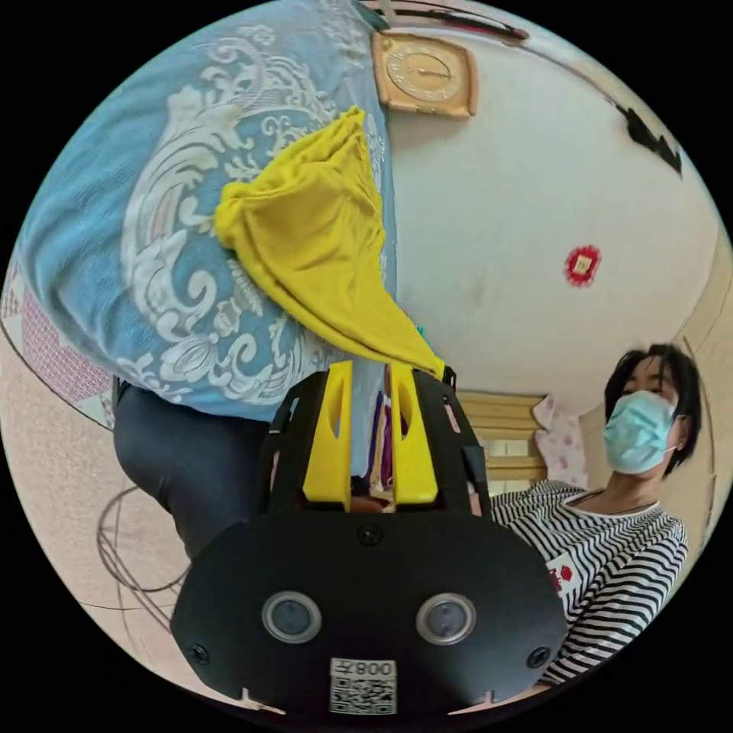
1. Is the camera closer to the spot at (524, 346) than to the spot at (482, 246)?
no
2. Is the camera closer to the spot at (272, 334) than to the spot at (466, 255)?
yes
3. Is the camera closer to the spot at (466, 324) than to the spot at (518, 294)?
no
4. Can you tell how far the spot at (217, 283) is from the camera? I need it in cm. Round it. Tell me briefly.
11 cm or so.
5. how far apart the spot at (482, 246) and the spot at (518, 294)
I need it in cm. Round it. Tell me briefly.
Estimated: 47 cm.
